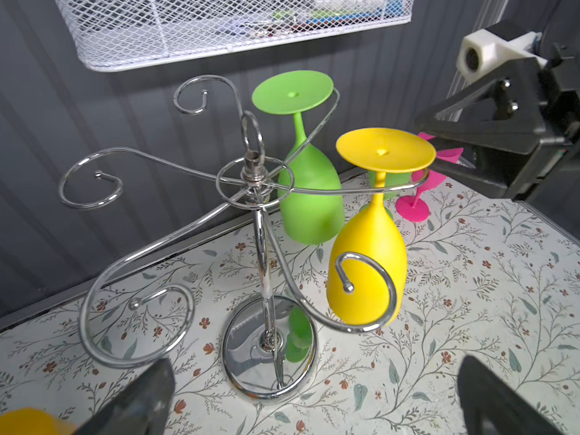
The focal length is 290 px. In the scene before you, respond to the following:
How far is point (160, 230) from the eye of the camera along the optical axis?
1.878 feet

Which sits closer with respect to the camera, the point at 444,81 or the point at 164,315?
the point at 164,315

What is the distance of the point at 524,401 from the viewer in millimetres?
69

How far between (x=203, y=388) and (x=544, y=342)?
1.763 ft

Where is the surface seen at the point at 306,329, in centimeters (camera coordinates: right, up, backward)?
(2.8, -16.1, -44.6)

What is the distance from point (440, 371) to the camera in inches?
16.53

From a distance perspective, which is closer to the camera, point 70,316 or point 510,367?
point 510,367

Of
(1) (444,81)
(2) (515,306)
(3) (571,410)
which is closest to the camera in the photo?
(3) (571,410)

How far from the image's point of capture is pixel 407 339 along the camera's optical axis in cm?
45.0

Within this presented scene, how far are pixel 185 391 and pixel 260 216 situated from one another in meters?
0.33

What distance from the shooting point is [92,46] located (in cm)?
24.8

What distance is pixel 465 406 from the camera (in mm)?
87

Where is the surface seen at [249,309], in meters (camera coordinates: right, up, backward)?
(-0.065, -0.143, -0.489)

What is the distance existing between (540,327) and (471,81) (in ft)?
1.43

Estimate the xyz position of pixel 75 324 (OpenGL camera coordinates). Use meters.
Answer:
(-0.334, -0.156, -0.487)

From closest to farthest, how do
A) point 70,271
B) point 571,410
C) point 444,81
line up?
point 571,410
point 70,271
point 444,81

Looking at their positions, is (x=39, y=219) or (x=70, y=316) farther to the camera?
(x=70, y=316)

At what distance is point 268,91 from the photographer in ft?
0.90

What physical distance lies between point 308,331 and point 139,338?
262 millimetres

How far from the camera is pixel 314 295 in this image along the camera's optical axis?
50.3cm

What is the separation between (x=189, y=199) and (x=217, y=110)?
171 millimetres

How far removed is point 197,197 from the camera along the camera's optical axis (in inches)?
22.16

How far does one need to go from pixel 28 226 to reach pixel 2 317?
0.17m
